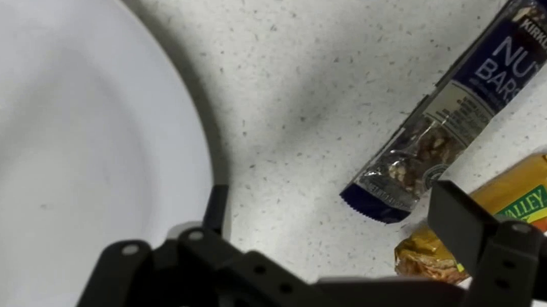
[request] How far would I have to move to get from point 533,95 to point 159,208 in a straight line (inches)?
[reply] 9.1 inches
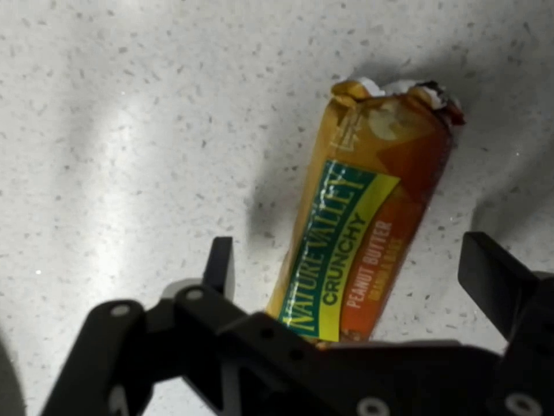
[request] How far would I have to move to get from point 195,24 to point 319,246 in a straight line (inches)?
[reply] 3.5 inches
